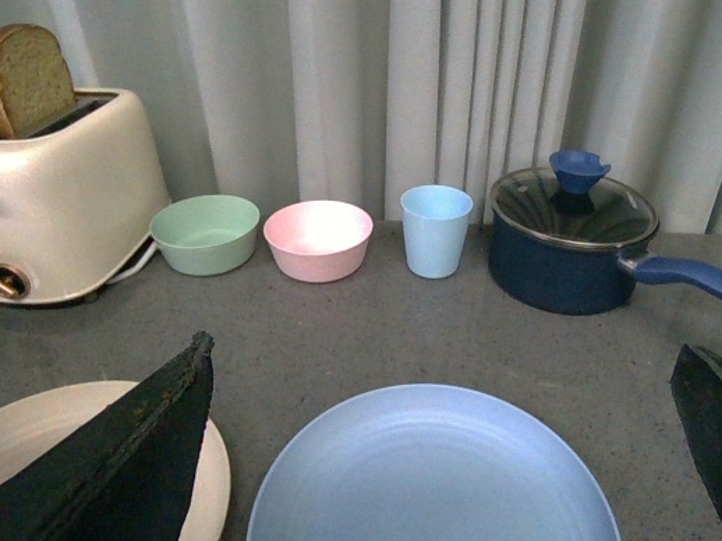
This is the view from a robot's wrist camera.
Is the blue plate @ [434, 488] positioned less than 690 millimeters from the arm's fingertips? Write 1 for yes and 0 for no.
1
